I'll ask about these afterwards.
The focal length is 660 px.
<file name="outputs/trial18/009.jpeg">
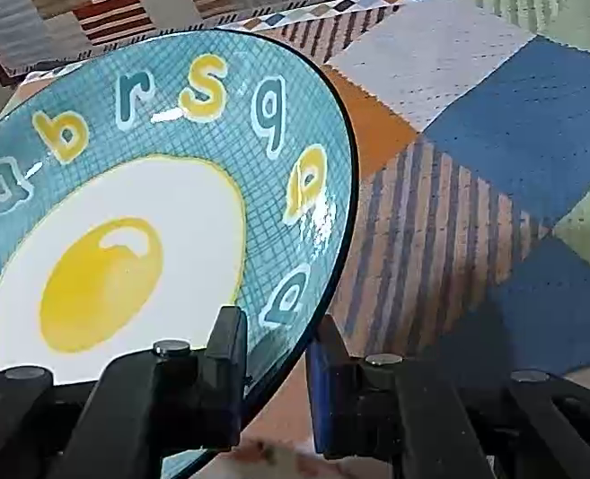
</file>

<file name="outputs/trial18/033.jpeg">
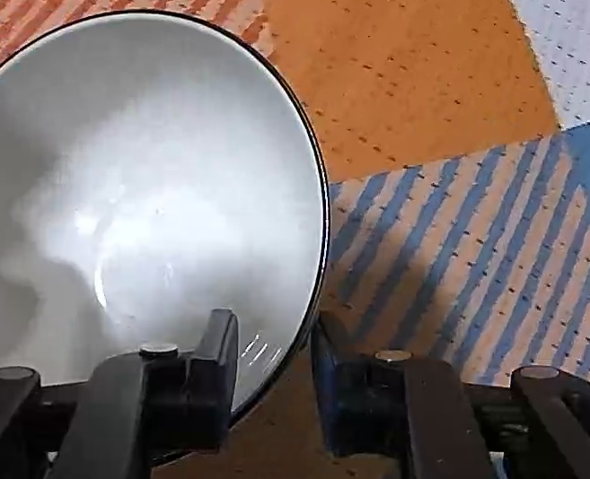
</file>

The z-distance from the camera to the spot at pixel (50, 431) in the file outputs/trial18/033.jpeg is 86 mm.
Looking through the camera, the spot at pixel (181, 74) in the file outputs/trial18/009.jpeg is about 230 mm away.
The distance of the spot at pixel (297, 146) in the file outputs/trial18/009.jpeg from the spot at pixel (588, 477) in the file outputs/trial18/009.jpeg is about 137 mm.
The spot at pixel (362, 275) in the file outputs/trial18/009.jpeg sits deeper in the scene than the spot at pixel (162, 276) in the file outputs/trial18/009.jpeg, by 180 mm.
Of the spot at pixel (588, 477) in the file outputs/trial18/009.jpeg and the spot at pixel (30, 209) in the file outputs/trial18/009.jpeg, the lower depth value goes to the spot at pixel (588, 477) in the file outputs/trial18/009.jpeg.
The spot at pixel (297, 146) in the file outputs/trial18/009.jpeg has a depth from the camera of 188 mm.
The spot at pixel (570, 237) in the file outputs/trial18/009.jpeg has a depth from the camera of 340 mm.
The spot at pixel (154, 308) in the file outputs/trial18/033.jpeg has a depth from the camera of 181 mm.
